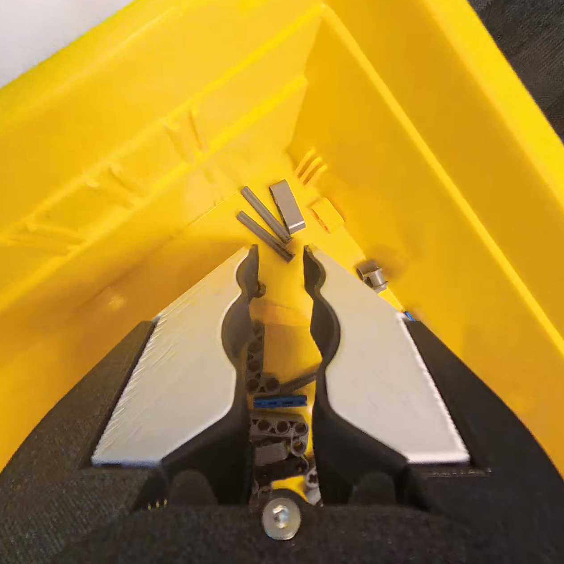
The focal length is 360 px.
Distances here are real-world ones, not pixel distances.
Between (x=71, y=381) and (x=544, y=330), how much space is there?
0.572 feet

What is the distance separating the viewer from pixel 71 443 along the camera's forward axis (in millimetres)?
65

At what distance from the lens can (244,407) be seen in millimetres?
74

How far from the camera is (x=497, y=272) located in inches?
3.88

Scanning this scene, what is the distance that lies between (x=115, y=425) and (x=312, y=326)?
0.211 feet

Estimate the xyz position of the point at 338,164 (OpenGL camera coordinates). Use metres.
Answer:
(0.021, 0.043, -0.133)

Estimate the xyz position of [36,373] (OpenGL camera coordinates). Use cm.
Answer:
(-10.4, -3.9, -15.3)

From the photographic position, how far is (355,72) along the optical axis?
9.5 cm

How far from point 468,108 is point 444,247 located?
0.154ft

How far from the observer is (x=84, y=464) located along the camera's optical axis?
0.204 ft

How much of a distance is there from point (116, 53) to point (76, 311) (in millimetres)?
121

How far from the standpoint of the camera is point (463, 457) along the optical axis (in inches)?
2.48

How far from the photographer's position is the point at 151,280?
15.8 cm

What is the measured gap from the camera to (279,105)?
0.379 ft

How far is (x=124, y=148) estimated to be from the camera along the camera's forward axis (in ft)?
0.277

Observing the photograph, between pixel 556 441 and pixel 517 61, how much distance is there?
3.589ft

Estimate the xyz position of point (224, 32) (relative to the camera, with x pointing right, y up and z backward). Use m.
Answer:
(-0.012, 0.051, -0.074)
